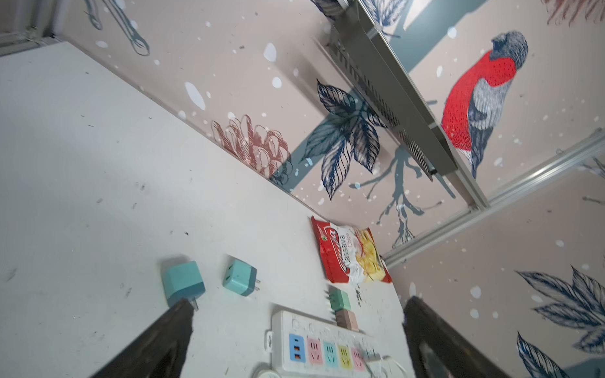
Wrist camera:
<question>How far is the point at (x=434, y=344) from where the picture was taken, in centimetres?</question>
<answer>approximately 7.7 centimetres</answer>
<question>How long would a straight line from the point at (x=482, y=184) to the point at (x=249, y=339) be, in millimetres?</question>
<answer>approximately 867 millimetres</answer>
